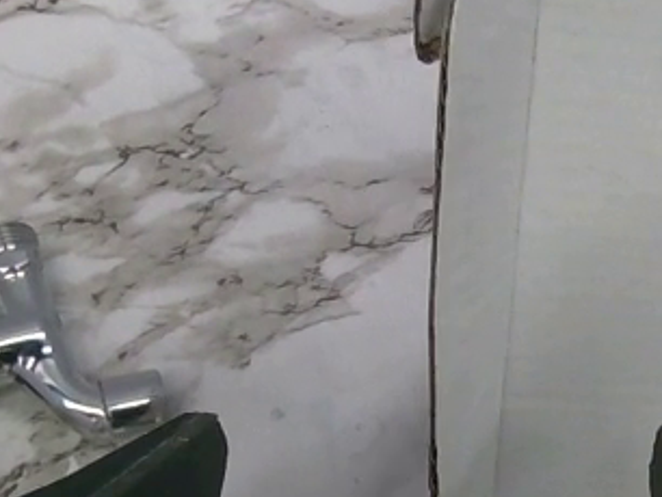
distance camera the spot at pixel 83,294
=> 299 mm
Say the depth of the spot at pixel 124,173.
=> 318 mm
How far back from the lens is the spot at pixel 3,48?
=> 332 mm
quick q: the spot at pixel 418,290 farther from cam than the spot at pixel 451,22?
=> yes
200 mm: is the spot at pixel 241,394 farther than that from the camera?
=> yes
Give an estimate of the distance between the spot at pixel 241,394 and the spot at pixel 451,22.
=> 184 mm
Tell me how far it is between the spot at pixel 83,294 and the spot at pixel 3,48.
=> 98 mm
